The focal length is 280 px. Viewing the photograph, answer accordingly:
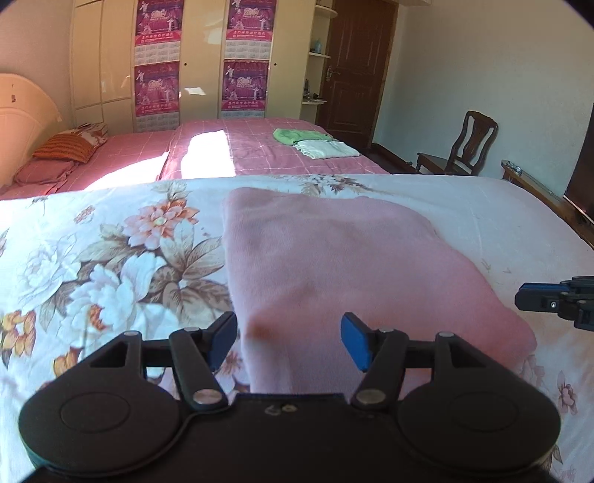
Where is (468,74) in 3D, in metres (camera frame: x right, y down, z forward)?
(1.587, -1.596, 1.700)

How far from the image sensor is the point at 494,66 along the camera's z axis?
1.42 m

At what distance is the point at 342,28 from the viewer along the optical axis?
2194mm

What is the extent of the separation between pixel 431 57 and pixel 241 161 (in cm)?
247.2

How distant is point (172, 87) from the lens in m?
1.82

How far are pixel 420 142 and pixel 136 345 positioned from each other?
3.13 meters

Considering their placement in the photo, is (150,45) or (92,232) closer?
(92,232)

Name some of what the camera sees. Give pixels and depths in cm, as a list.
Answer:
- pink garment [334, 268]: 22.3 cm

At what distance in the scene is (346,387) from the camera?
139 millimetres

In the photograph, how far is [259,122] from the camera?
5.552 ft

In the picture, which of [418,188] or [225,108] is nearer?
[418,188]

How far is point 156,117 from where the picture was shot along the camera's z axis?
6.340 feet

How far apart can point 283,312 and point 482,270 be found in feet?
0.93

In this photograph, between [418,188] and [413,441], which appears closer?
[413,441]

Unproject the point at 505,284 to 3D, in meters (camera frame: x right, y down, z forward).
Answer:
(0.281, 0.041, 0.282)

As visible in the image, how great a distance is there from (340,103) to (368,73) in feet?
1.73

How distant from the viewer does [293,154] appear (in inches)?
47.21

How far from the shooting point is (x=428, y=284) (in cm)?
22.8
